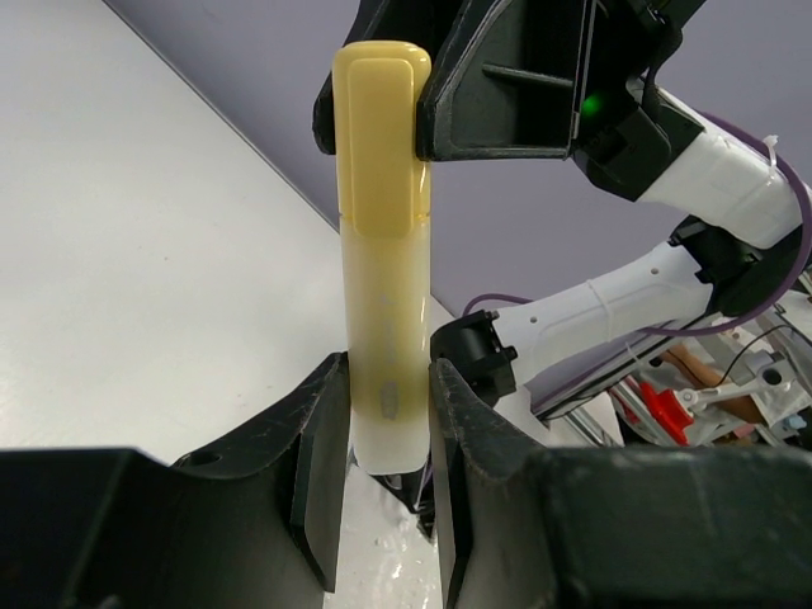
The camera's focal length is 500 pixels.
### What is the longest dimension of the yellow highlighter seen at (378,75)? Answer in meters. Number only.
0.116

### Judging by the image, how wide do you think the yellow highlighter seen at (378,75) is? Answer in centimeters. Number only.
2.2

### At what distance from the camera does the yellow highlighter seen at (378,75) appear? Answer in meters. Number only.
0.109

